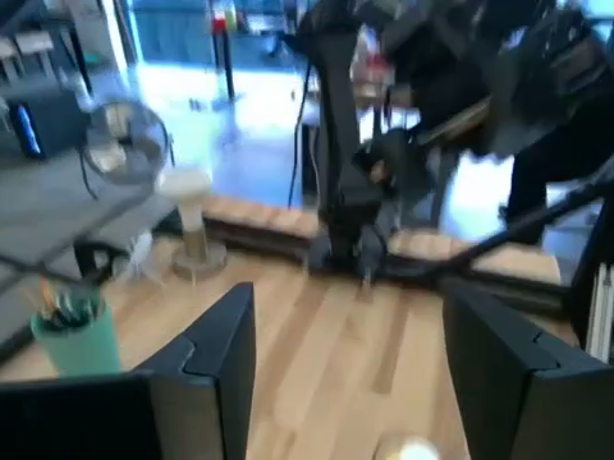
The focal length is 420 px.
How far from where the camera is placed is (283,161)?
10.913 feet

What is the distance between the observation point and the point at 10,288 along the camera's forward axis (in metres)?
1.972

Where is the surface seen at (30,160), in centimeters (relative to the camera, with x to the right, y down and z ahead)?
(-227.6, -57.2, 338.3)

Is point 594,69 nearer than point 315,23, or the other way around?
point 594,69

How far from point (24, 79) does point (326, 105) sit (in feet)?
12.555

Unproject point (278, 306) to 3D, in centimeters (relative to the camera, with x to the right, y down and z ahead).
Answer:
(-4.5, 12.0, 65.3)

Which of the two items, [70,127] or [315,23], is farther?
[70,127]

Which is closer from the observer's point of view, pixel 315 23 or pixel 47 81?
pixel 315 23

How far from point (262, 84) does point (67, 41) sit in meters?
1.896

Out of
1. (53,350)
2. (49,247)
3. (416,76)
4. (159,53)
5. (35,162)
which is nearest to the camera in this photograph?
(416,76)

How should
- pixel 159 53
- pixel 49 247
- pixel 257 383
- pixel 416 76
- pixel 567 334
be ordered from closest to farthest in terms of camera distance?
pixel 416 76 → pixel 257 383 → pixel 567 334 → pixel 49 247 → pixel 159 53

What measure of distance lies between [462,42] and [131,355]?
53.8 cm

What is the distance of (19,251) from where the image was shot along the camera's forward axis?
2260mm

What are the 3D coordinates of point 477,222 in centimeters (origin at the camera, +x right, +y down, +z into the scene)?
(102.1, -4.1, 247.7)

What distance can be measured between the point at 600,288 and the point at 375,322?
30.9cm

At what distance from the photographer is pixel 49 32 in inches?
136.72

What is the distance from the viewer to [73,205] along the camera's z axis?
271.7cm

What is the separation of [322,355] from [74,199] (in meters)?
2.759

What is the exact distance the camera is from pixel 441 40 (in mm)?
290

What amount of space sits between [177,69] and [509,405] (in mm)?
5288

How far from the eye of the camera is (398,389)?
522 millimetres

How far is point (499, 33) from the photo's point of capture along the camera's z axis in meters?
0.319

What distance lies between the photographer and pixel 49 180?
9.998 feet
